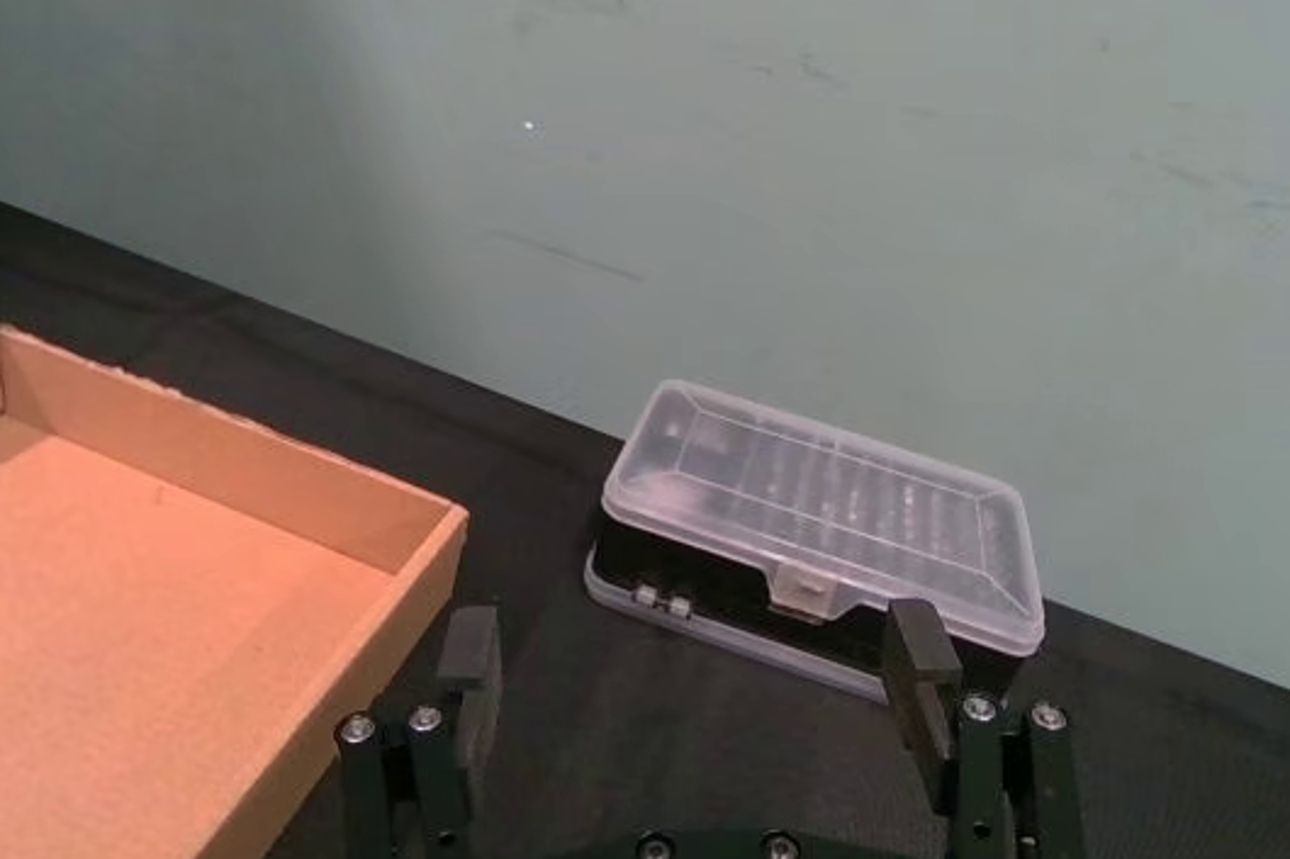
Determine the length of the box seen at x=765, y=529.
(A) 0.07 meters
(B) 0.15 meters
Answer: (B) 0.15 meters
